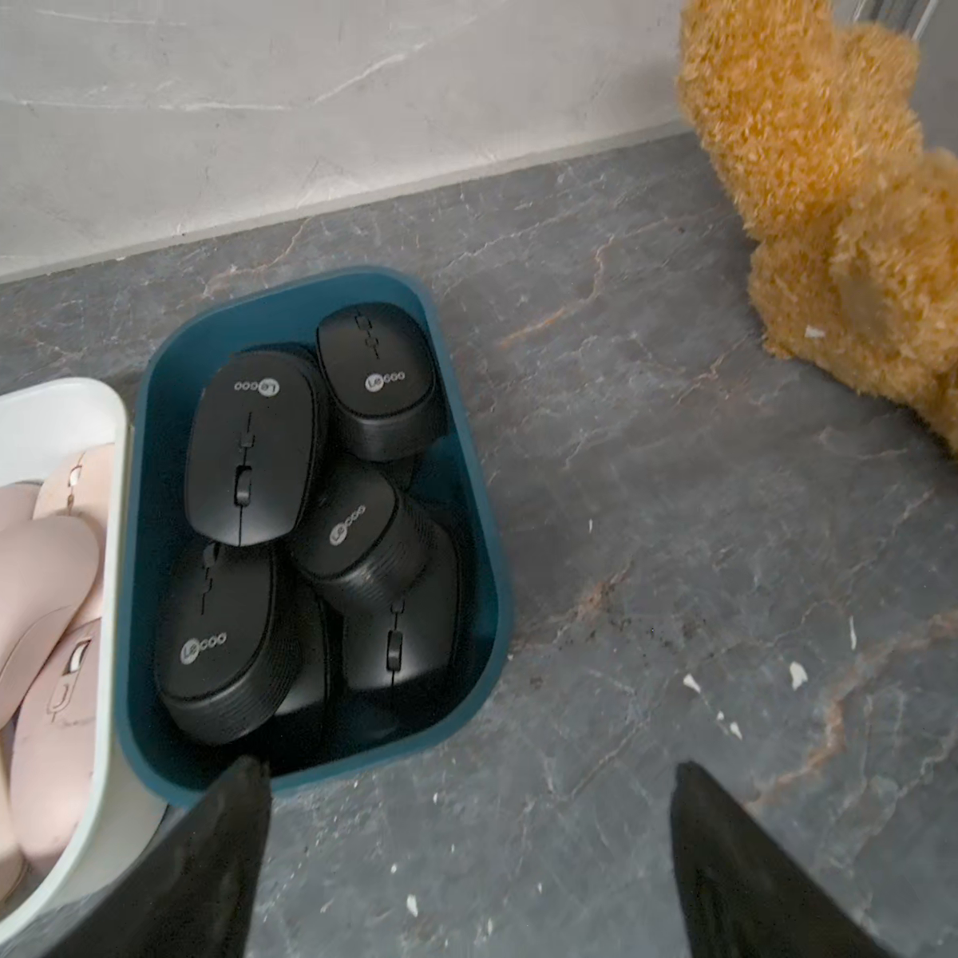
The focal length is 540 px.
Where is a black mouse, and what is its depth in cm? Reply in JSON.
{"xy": [259, 417], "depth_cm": 25.2}
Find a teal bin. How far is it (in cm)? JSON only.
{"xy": [281, 314], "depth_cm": 31.7}
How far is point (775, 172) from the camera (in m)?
0.262
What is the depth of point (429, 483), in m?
0.311
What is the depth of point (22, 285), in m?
0.448
